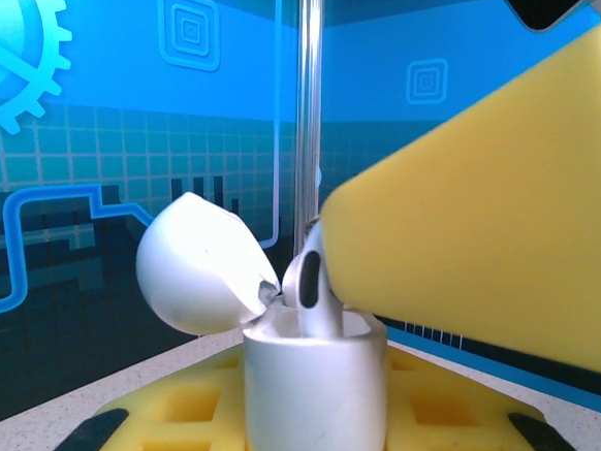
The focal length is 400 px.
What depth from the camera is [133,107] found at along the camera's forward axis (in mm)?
604

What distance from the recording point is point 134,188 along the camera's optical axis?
0.623 m

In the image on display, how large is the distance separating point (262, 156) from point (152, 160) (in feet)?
0.785

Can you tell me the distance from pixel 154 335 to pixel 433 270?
712 millimetres

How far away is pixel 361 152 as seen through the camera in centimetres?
81.6

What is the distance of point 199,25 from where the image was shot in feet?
2.183

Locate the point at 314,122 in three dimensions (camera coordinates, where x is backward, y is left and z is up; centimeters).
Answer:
(-86.3, -3.0, 22.2)

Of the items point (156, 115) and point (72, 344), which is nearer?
point (72, 344)

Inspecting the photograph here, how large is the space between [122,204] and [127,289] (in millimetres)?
134

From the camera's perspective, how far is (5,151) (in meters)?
0.493

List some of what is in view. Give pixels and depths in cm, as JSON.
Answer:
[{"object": "white charging case", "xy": [311, 397], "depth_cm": 5.0}, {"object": "white earbud", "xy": [313, 289], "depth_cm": 5.6}]

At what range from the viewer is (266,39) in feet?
2.552

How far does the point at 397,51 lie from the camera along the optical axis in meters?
0.735

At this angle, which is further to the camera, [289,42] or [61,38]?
[289,42]

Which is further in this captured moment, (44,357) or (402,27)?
(402,27)

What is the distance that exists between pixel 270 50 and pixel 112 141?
36.8cm

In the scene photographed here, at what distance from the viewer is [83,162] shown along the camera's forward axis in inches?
22.10

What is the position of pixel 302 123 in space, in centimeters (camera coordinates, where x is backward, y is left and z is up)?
(-86.7, -0.4, 22.1)
